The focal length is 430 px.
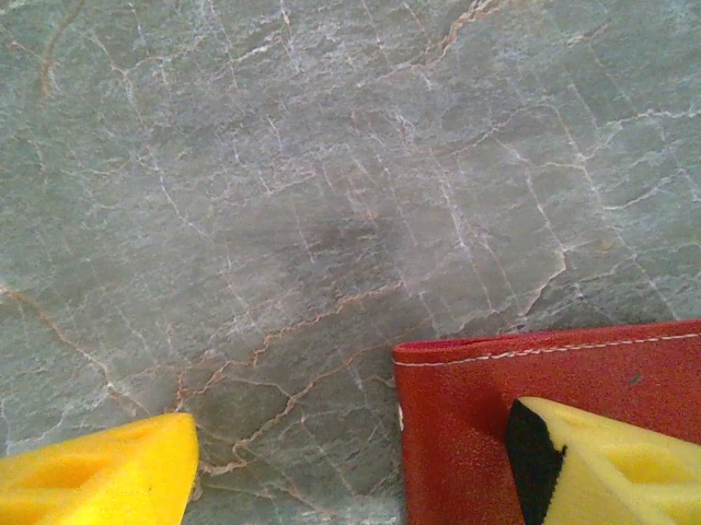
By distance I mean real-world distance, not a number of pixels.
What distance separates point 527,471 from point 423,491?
0.090 feet

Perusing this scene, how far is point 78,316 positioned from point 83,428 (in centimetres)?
2.8

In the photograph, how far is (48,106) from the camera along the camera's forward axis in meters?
0.106

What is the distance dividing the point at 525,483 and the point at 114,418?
0.095 metres

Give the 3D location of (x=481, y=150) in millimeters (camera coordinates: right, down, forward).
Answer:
(34, -28, 108)

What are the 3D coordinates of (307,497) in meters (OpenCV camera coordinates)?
(-0.009, 0.058, 0.106)

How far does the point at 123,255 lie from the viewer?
0.348 feet

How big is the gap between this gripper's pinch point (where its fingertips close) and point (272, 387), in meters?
0.024

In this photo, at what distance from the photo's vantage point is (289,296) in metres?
0.107

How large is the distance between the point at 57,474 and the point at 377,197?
8.4 centimetres

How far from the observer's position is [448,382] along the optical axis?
9.7cm

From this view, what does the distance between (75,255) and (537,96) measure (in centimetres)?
12.2

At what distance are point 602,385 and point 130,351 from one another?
112 millimetres

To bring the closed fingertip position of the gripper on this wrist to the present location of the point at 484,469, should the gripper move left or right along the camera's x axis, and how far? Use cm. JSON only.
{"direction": "right", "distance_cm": 3.1}

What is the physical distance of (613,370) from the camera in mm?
96

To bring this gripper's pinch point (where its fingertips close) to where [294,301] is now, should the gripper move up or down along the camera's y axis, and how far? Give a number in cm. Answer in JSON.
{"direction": "up", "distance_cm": 2.5}

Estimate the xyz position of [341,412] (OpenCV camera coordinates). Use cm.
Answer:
(-0.1, 3.7, 10.7)

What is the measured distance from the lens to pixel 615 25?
0.356 ft

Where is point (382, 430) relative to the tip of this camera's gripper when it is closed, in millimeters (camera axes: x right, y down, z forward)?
(8, 7, 13)

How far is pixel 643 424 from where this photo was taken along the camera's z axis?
97 millimetres

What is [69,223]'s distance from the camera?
0.348 ft

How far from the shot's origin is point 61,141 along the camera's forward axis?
10.6 centimetres
